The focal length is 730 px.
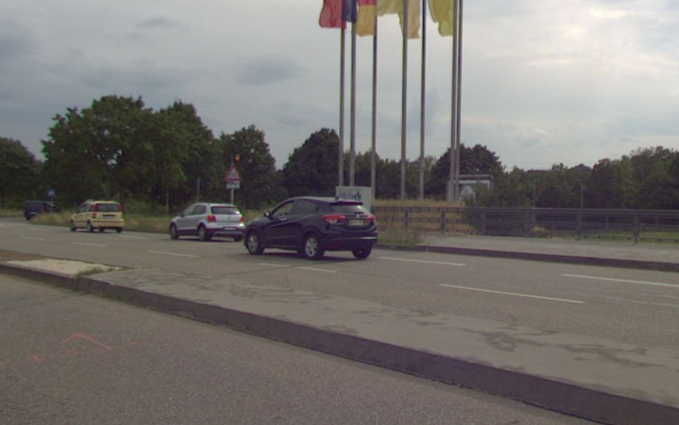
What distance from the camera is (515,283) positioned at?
11.6 metres

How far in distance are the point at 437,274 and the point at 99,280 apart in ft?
18.0

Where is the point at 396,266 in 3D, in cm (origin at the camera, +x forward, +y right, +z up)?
(1460, 118, -105)

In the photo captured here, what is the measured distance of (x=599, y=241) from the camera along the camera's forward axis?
2177 centimetres

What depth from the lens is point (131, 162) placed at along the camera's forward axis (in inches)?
3009

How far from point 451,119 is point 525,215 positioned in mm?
21349

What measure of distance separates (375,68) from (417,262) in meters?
37.7

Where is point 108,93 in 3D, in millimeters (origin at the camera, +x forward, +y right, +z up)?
(82553, -24212, 12484)

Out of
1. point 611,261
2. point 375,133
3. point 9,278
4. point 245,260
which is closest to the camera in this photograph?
point 9,278

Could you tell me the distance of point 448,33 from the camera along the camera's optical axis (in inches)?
1892

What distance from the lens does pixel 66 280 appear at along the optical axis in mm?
11581

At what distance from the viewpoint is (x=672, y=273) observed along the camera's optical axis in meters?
14.5

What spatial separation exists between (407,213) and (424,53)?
36.4 m

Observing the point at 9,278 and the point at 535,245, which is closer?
the point at 9,278

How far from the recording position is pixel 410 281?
1183cm

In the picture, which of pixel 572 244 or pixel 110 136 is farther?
pixel 110 136

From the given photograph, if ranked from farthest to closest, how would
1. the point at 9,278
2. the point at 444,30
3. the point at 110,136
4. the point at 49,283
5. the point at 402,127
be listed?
the point at 110,136 > the point at 444,30 > the point at 402,127 > the point at 9,278 > the point at 49,283

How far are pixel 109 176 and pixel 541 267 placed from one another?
7497cm

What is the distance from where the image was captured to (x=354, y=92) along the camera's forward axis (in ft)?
151

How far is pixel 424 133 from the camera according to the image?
52041 millimetres

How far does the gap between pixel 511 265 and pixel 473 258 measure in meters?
2.19

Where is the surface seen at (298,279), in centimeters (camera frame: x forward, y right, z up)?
(1190, -61, -103)

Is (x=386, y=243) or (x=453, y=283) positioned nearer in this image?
(x=453, y=283)
